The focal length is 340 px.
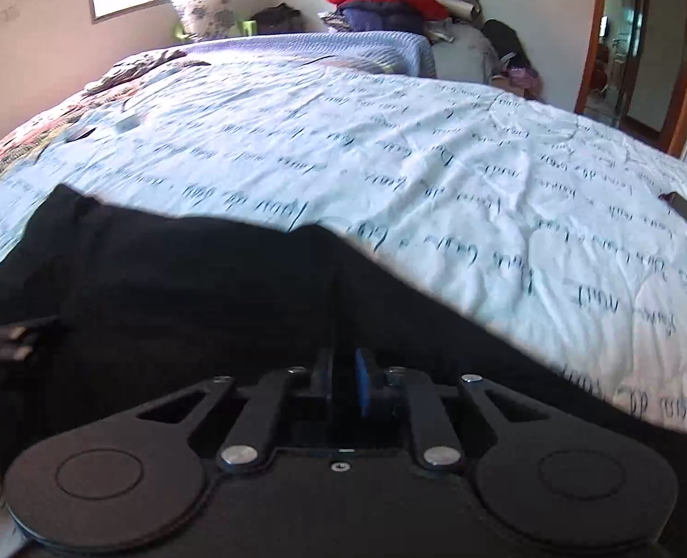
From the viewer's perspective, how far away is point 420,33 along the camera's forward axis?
1.465 meters

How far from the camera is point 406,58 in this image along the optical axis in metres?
0.871

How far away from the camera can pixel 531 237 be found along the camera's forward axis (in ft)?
0.699

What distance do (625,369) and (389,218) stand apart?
184 mm

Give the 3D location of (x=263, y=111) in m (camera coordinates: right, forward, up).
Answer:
(-0.113, 0.426, 0.235)

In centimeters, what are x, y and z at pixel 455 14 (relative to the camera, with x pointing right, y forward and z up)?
(65.8, 146.0, 154.3)

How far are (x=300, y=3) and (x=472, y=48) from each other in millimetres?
1579

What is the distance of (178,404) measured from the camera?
7.4 cm

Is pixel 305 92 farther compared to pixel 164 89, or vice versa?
pixel 164 89

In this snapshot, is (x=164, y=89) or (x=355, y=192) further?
(x=164, y=89)

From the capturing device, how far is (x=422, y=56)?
89.1 centimetres

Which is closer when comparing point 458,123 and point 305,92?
point 458,123

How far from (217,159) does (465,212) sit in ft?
0.823

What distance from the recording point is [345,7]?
4.991 ft

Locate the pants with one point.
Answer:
(178,292)

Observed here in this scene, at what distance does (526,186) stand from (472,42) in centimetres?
184.7

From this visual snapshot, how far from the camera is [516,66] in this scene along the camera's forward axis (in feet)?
5.115

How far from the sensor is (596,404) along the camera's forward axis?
0.346 feet
